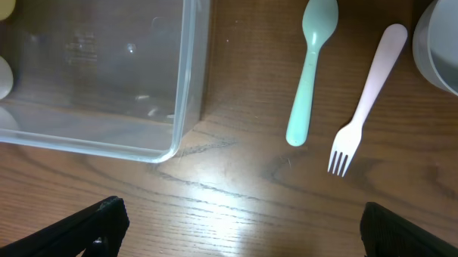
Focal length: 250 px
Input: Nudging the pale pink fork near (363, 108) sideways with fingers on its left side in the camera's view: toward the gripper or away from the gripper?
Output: away from the gripper
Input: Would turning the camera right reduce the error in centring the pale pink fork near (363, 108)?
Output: yes
